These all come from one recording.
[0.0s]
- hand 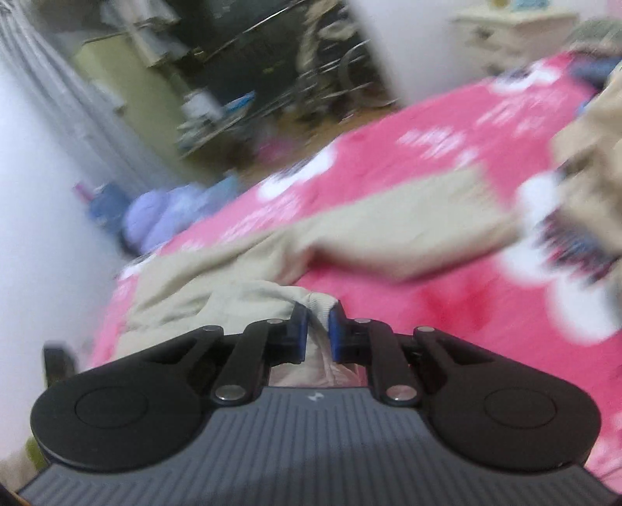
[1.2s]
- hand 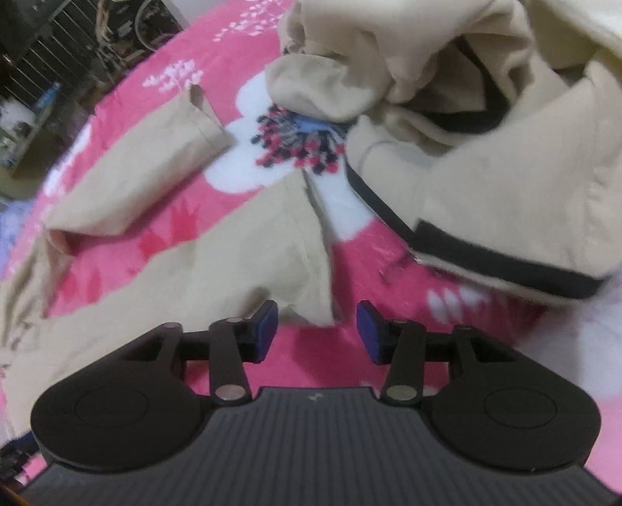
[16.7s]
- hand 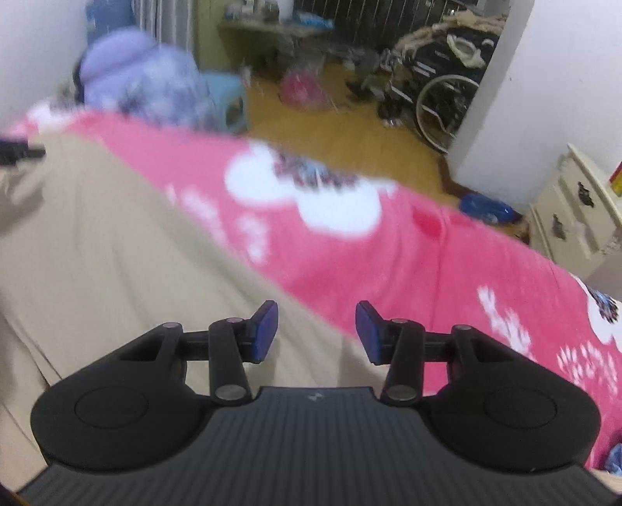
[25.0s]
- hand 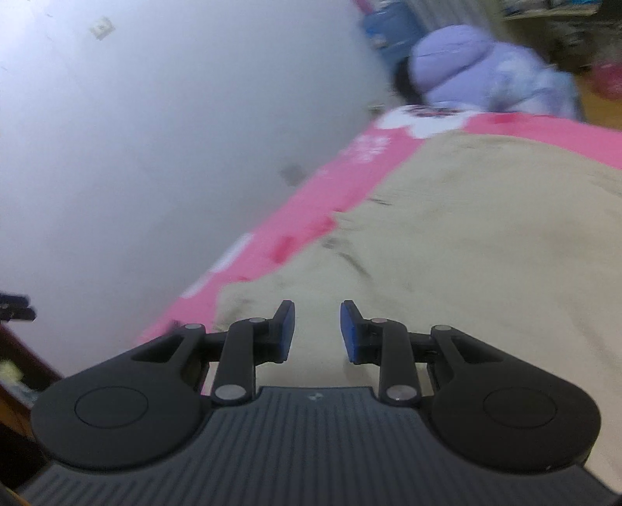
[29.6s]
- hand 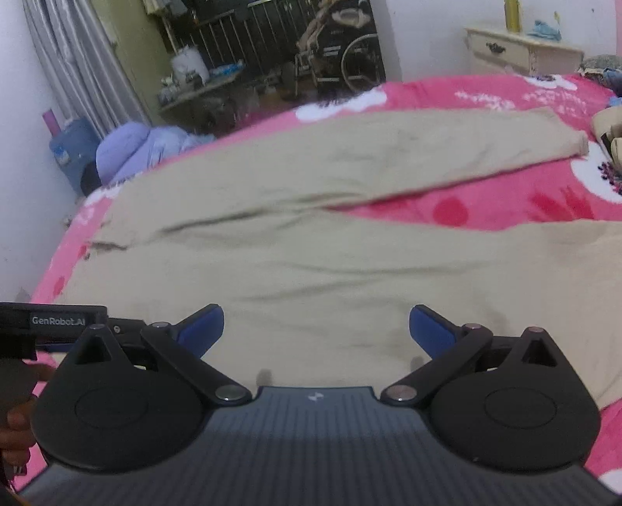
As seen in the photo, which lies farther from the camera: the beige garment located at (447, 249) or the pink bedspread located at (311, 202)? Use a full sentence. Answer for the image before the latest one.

Depth comparison of the beige garment located at (447, 249) and the pink bedspread located at (311, 202): the farther is the pink bedspread.

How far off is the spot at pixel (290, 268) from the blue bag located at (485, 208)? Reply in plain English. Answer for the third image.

Straight-line distance, the blue bag located at (485, 208) to the spot at pixel (290, 268): 1212 millimetres.

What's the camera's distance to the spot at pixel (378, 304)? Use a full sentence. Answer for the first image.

The z-distance from the camera to the spot at pixel (378, 304) is 312 millimetres.

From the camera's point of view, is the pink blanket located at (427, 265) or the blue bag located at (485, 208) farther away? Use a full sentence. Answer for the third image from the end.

Between the blue bag located at (485, 208) and the pink blanket located at (427, 265), the more distant from the lens is the blue bag.

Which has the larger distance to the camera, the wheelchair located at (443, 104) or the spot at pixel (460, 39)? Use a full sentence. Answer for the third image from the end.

Measured from the camera, the farther of the wheelchair located at (443, 104) and the spot at pixel (460, 39) is the wheelchair located at (443, 104).

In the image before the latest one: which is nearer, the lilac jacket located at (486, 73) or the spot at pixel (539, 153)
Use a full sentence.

Between the spot at pixel (539, 153) and the lilac jacket located at (486, 73), the nearer to the camera turns out to be the spot at pixel (539, 153).

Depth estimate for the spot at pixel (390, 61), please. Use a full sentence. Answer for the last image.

The estimated depth of the spot at pixel (390, 61) from the camera is 1430 millimetres.

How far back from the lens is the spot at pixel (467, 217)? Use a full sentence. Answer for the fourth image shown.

The spot at pixel (467, 217) is at a depth of 265 millimetres.

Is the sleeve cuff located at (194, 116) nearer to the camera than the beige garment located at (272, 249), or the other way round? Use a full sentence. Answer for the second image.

Looking at the beige garment located at (272, 249) and the sleeve cuff located at (194, 116), the camera sits closer to the beige garment.

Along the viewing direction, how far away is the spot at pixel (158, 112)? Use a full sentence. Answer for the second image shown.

The spot at pixel (158, 112) is at a depth of 270 millimetres.

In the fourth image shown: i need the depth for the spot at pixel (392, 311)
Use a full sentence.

The camera depth at the spot at pixel (392, 311) is 250 millimetres.

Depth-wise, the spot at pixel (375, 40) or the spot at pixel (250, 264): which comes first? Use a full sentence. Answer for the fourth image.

Between the spot at pixel (375, 40) and the spot at pixel (250, 264), the one closer to the camera is the spot at pixel (250, 264).

